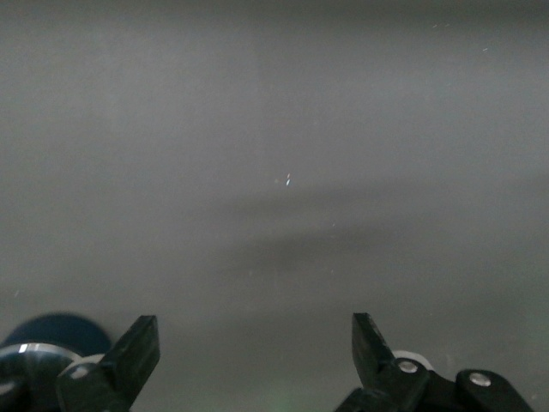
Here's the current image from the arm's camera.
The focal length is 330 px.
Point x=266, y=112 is 0.000 m above the table.
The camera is 0.522 m above the table.
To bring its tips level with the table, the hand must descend 0.378 m.
